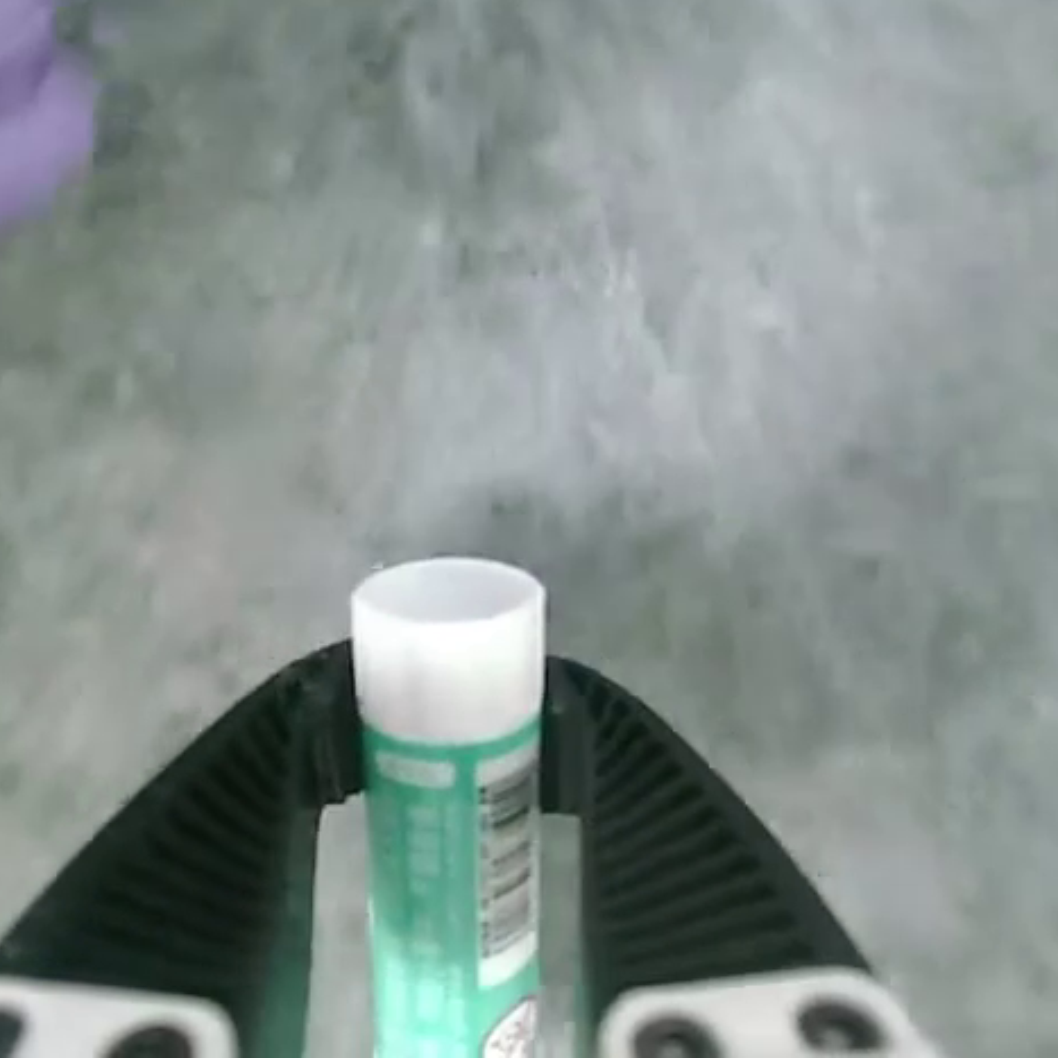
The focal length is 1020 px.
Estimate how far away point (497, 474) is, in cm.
12.8
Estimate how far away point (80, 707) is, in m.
0.136
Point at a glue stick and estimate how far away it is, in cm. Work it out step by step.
Pixel: (449, 633)
Endpoints: (368, 807), (538, 807)
Apparent span = 538 − 368 = 170 px
Actual span ≈ 1.9 cm
Distance = focal length × actual span ÷ apparent span = 1020 × 1.9 ÷ 170 = 11.4 cm
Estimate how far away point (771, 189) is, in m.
0.119
